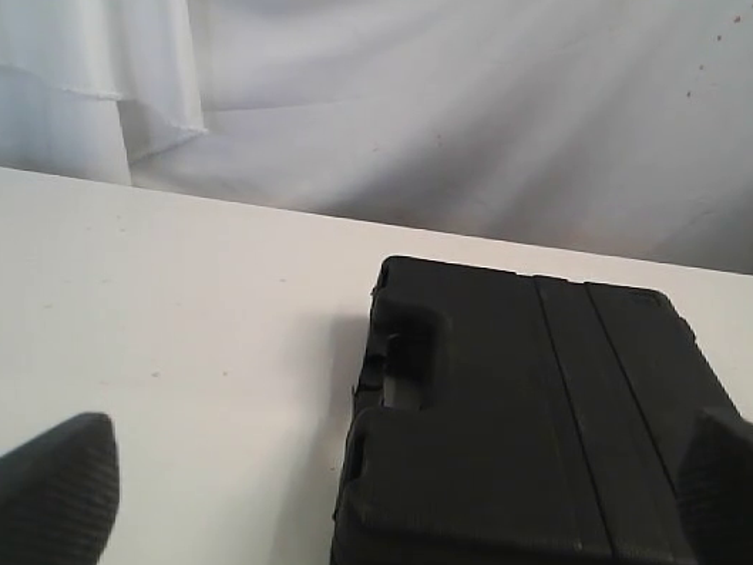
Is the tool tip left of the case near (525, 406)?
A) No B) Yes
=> B
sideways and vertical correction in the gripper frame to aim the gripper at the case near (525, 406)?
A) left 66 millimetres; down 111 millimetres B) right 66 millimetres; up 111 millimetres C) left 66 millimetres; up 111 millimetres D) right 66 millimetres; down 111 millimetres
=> D
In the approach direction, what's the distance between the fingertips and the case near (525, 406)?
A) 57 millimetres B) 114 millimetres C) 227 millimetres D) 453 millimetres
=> C
